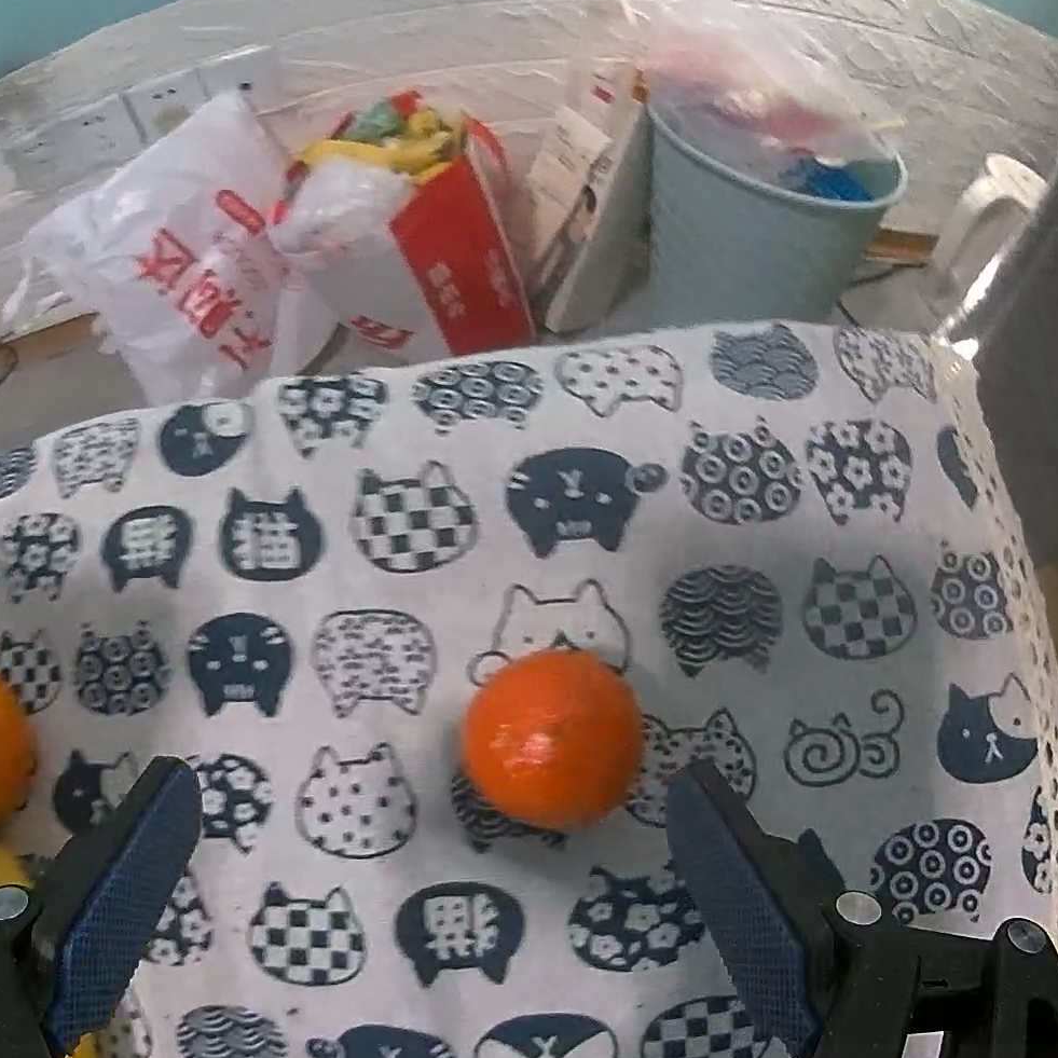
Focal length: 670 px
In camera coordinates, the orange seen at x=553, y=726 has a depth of 16 centimetres.
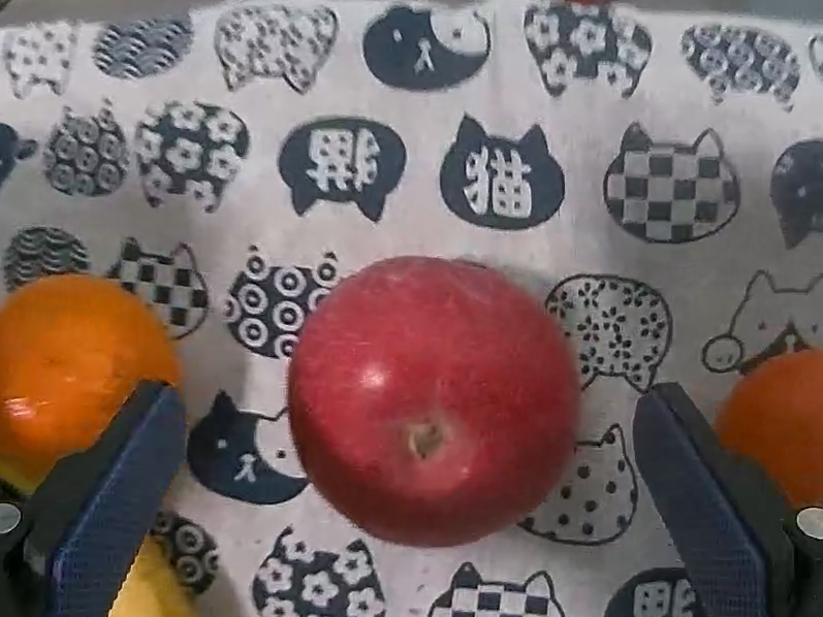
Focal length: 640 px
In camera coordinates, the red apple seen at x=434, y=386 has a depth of 12 centimetres.
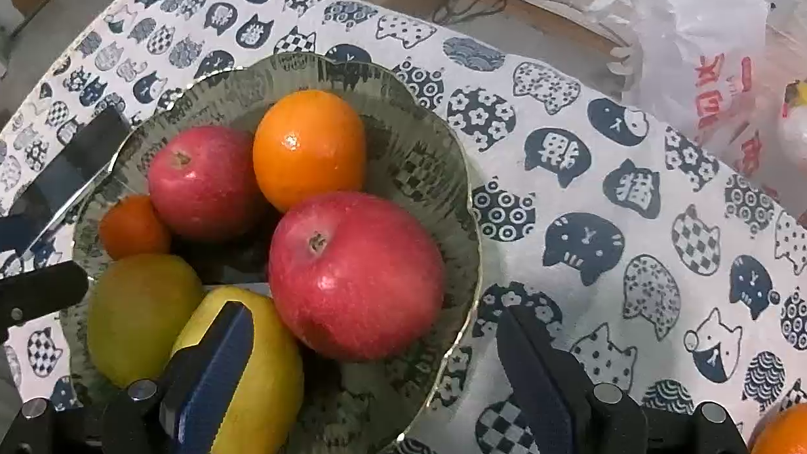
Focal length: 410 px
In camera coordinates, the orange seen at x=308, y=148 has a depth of 18 centimetres.
